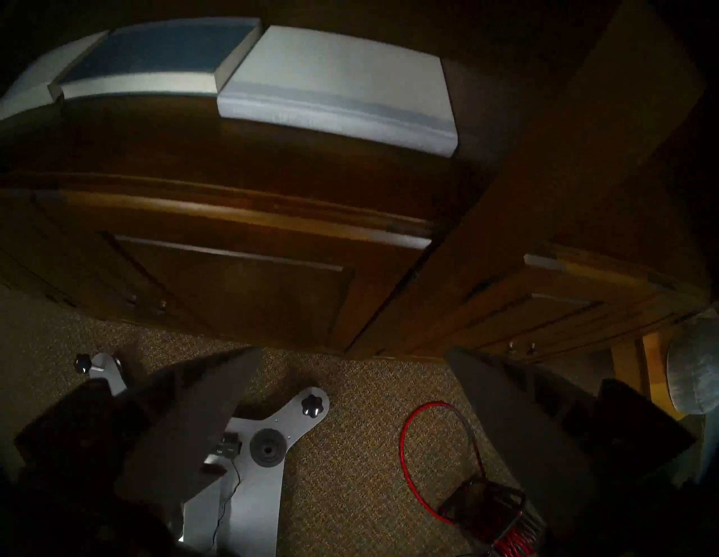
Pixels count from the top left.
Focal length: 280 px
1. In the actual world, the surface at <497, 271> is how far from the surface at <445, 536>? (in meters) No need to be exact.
Roughly 0.98 meters.
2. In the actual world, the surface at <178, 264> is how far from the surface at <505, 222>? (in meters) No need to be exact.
Roughly 0.35 meters.
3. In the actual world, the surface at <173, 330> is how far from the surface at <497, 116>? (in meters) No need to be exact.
Roughly 0.95 meters.
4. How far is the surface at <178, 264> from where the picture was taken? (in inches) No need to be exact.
I'd say 13 inches.
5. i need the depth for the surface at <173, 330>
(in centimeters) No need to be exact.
The surface at <173, 330> sits about 80 centimeters away.
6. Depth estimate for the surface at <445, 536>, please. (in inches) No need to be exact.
I'd estimate 29 inches.
